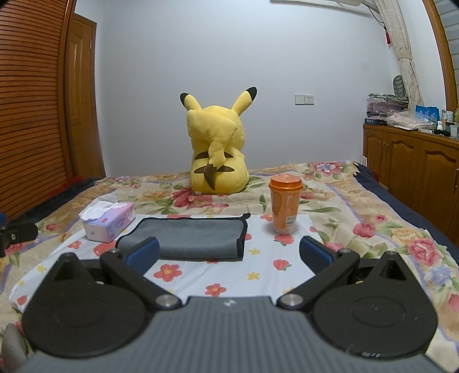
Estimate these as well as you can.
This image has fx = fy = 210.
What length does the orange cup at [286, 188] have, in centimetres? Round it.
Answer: 14 centimetres
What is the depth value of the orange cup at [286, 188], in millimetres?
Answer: 454 millimetres
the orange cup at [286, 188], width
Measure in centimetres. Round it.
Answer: 6 centimetres
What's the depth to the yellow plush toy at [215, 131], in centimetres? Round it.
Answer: 74 centimetres
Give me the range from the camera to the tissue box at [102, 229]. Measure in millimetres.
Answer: 468 millimetres
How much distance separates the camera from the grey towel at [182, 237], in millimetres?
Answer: 490 millimetres
